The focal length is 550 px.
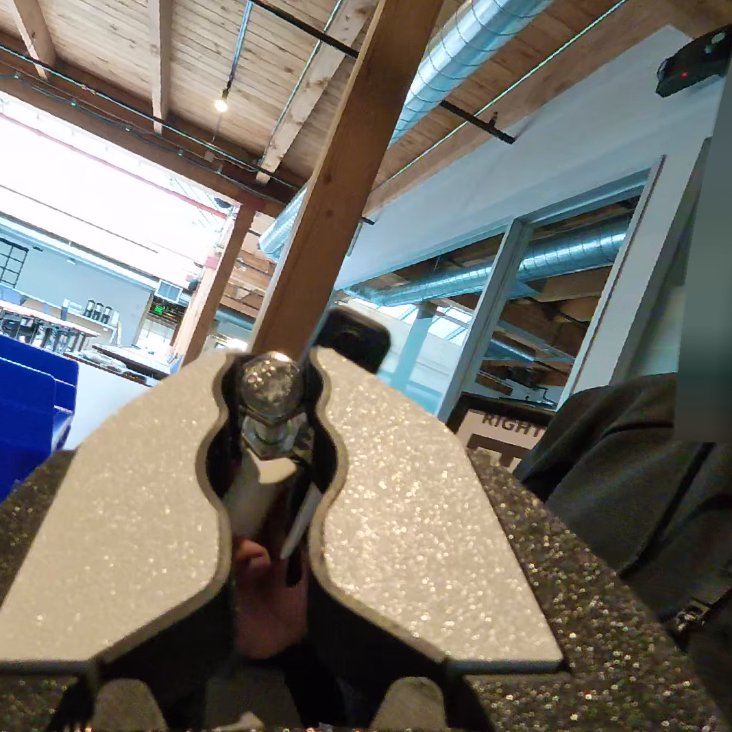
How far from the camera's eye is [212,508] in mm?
79

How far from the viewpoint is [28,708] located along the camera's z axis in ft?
0.166

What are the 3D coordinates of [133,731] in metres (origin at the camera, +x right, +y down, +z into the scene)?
(-0.024, 0.038, 0.050)

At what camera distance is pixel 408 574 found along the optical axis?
2.94 inches

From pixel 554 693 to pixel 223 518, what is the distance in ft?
0.152

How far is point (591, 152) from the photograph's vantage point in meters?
3.078

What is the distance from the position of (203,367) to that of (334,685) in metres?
0.248

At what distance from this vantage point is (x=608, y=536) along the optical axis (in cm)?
32.3

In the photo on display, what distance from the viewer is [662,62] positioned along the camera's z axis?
8.599ft

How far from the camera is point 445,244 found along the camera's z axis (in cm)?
423.1

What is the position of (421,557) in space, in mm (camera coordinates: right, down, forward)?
(7, 27, 78)

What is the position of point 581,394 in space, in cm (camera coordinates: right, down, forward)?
(15.8, 2.7, 46.1)

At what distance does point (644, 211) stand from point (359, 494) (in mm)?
2776

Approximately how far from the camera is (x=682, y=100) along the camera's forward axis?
264.2cm

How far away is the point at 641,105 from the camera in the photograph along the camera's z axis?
9.418 ft
